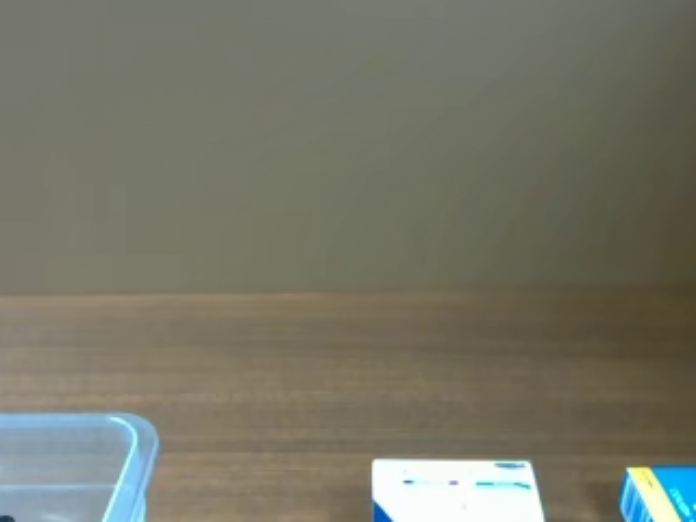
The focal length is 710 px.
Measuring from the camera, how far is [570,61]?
571mm

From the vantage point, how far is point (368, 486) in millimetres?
391

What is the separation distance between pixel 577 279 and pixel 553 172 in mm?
107

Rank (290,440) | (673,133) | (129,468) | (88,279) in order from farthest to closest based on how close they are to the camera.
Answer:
(88,279), (673,133), (290,440), (129,468)

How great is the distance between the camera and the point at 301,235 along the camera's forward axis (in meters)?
0.623

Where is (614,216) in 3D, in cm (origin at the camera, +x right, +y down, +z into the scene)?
(23.9, -4.0, 62.2)

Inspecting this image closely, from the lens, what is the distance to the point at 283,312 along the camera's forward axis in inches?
23.69

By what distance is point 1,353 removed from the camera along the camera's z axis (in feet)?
1.768

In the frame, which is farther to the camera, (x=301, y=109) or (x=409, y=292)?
(x=409, y=292)

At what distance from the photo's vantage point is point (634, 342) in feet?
1.786

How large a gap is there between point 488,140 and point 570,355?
0.193 m

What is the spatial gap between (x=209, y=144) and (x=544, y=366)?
0.320 m

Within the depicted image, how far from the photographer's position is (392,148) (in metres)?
0.595

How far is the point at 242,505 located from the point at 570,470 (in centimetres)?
18.8

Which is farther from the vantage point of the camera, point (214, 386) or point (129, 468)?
point (214, 386)

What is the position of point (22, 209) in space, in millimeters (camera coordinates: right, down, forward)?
(-273, -42, 608)

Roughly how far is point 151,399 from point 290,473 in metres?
0.127

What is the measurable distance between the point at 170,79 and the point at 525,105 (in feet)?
0.940

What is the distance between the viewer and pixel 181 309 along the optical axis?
1.995ft

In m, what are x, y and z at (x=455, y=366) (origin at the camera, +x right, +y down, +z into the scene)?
(0.079, 0.078, 0.512)

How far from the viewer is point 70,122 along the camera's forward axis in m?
0.581

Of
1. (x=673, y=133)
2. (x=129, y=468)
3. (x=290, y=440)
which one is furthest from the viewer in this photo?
(x=673, y=133)
